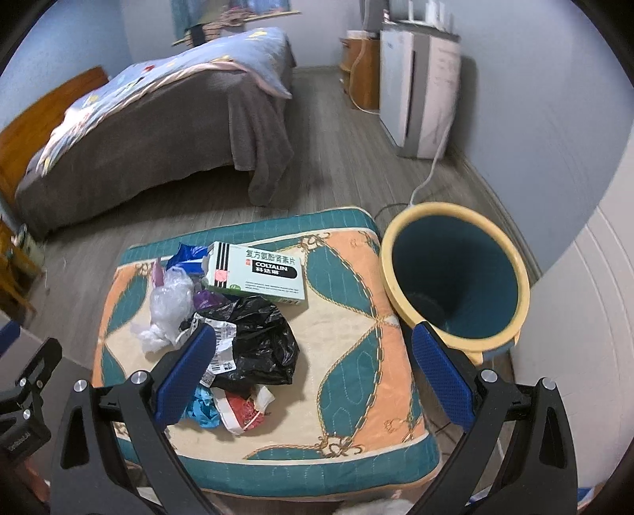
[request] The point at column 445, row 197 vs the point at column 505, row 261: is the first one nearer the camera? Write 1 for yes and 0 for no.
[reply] 0
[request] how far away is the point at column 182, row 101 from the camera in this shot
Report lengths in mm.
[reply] 563
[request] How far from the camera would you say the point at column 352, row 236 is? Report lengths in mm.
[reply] 391
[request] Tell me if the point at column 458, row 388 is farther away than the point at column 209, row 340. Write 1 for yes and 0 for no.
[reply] 0
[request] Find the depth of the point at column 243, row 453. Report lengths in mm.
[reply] 214
